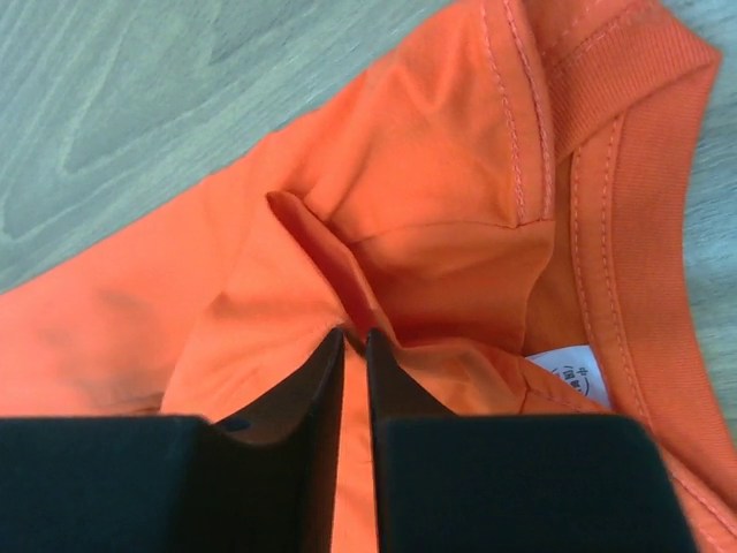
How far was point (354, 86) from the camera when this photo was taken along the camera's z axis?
0.477 feet

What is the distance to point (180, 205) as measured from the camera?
20.6 centimetres

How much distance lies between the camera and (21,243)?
306 millimetres

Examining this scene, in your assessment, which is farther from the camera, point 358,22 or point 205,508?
point 358,22

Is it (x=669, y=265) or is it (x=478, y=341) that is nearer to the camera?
(x=669, y=265)

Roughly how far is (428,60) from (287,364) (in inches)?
4.49

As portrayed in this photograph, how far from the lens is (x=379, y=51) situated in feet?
0.475

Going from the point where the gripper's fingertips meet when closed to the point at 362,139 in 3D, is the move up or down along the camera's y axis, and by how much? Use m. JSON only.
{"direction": "up", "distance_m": 0.063}

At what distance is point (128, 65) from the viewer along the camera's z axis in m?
0.199

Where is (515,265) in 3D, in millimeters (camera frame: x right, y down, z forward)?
(44, -4, 137)

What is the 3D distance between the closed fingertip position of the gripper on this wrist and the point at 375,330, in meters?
0.009

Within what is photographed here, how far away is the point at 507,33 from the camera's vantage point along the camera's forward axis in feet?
0.338

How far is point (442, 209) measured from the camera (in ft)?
0.456

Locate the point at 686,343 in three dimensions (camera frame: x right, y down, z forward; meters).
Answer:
(0.092, 0.019, 0.130)

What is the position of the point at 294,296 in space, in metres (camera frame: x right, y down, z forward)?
(-0.027, 0.006, 0.160)

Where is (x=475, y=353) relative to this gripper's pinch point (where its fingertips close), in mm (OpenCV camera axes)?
(38, 3, -11)

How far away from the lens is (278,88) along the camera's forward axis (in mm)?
167

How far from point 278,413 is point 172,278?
170 mm

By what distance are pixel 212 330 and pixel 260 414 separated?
11.3 centimetres

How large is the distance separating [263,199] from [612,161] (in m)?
0.108

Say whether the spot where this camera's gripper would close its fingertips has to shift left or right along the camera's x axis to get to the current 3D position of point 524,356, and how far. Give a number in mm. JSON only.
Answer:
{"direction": "right", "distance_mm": 58}

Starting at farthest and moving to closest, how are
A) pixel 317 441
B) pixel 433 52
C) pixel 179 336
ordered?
1. pixel 179 336
2. pixel 433 52
3. pixel 317 441

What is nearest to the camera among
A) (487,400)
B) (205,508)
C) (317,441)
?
(205,508)

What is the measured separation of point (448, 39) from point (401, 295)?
8.0 centimetres

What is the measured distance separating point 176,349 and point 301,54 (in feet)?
0.548

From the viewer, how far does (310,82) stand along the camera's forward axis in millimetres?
160

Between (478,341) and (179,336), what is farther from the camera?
(179,336)
